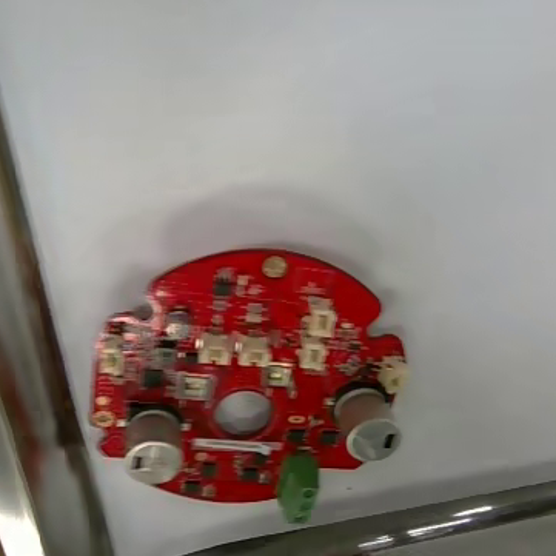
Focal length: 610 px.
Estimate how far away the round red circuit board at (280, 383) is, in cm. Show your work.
Actual size ≈ 8.6 cm
Opposite edges: (98, 342), (390, 409)
Apparent size = √((390 - 98)² + (409 - 342)²) = 300 px
Distance = focal length · actual size / apparent size = 610 · 8.6 / 300 = 17.5 cm
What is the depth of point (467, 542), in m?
0.200
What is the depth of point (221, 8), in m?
0.154
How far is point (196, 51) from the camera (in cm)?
15.6
